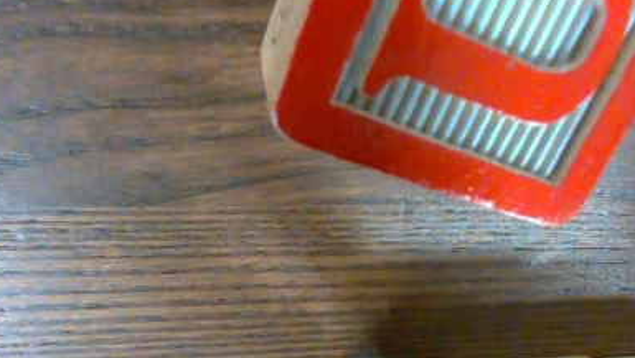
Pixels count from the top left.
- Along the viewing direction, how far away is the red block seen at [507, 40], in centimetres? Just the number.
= 4.2
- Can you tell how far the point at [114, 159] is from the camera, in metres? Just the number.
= 0.073
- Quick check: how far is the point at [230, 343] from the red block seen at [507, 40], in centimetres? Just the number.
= 6.5
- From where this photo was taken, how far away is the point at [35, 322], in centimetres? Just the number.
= 8.1
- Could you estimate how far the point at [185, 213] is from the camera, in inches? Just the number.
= 3.0
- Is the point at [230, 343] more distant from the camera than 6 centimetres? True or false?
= true
